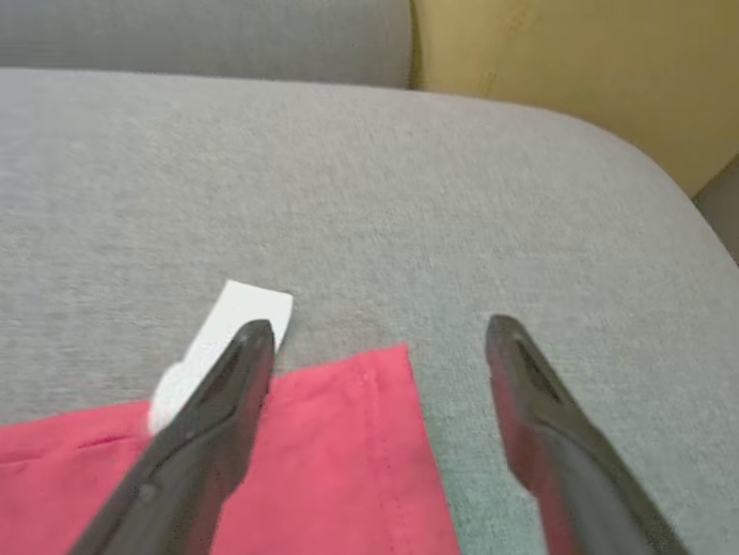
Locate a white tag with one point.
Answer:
(253, 306)

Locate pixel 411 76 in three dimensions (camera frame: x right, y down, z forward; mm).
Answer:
(37, -177, 469)

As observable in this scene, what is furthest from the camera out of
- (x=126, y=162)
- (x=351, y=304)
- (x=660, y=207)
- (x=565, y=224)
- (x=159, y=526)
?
(x=660, y=207)

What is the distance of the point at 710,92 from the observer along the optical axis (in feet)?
1.34

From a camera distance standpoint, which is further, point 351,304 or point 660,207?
point 660,207

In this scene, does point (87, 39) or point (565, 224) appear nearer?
point (565, 224)

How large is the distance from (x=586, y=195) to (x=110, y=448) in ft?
0.78

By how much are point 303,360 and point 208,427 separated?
0.09m

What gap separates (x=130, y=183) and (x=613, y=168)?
24.4 cm

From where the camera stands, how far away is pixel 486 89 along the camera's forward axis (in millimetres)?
405

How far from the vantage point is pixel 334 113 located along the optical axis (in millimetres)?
264

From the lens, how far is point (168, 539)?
0.207 feet

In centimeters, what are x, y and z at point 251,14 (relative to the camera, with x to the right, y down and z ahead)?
(-8.3, -18.5, 37.5)

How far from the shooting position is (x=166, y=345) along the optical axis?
0.17 meters

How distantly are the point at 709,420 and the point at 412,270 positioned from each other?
130 millimetres

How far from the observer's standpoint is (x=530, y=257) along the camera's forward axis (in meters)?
0.23

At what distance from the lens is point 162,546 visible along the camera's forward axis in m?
0.06

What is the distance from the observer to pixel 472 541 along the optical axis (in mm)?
153
